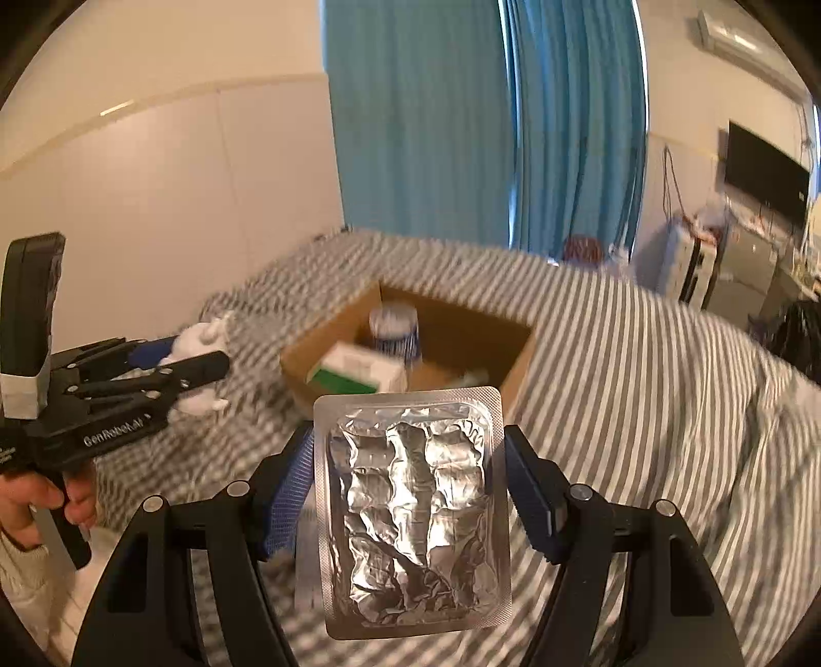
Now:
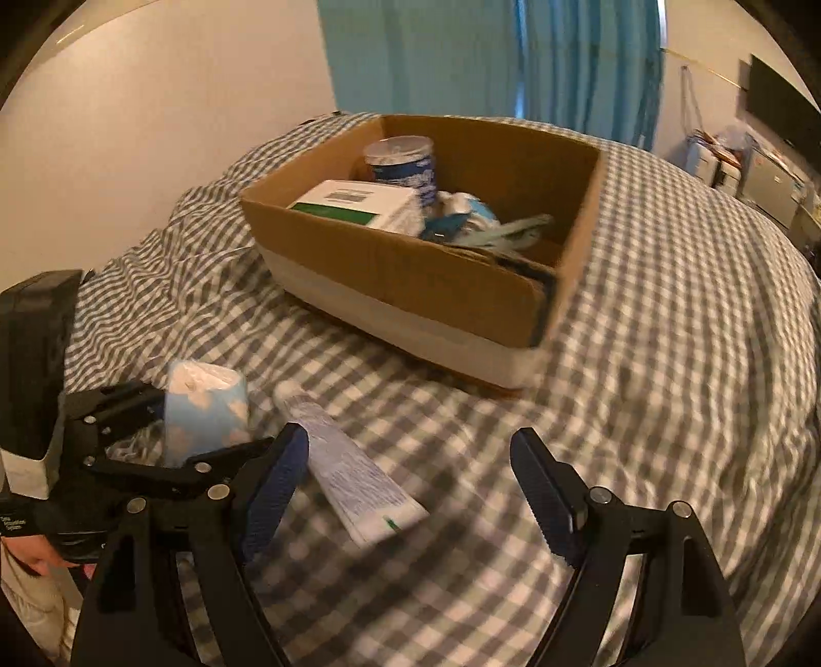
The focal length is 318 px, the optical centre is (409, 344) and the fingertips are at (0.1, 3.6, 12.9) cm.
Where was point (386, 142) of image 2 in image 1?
[383, 307]
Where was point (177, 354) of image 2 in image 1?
[225, 455]
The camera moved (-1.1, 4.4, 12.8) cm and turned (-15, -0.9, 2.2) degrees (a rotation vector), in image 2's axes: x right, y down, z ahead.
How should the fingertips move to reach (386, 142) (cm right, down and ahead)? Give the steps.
In image 1: (383, 307)
Lens distortion: too large to triangulate
Estimated depth ≈ 25.4 cm
Right of the camera ≈ -2.2 cm
Down from the camera ≈ -18.9 cm
From the fingertips = (right, down, depth) - fingertips = (-2.2, -18.9, 25.4) - (0.1, 3.6, 12.9) = (-2.3, -22.5, 12.5) cm
Would closing now pinch that exact spot? no
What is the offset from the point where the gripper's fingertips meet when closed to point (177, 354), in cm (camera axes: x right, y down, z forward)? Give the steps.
In image 1: (225, 455)
Lens distortion: too large to triangulate
Estimated depth ≈ 23.9 cm
Right of the camera ≈ -21.7 cm
Down from the camera ≈ 0.9 cm
From the fingertips = (right, down, depth) - fingertips = (-21.7, 0.9, 23.9) - (0.1, 3.6, 12.9) = (-21.8, -2.7, 11.0) cm
Would closing now pinch that exact spot? no
